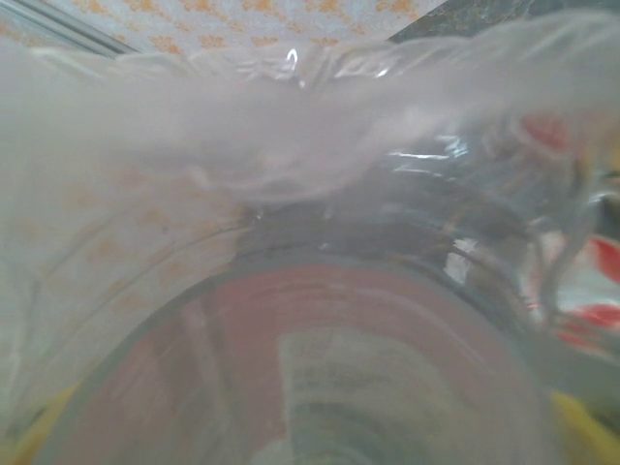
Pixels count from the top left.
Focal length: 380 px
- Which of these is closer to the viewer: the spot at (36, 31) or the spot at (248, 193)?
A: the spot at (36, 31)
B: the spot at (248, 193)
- B
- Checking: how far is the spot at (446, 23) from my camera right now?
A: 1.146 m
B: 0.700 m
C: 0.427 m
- C
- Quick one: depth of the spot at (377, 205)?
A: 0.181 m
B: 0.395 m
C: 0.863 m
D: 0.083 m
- A
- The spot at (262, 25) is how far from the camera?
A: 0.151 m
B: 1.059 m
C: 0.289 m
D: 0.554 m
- D
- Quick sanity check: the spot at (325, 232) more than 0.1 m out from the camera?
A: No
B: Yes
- B
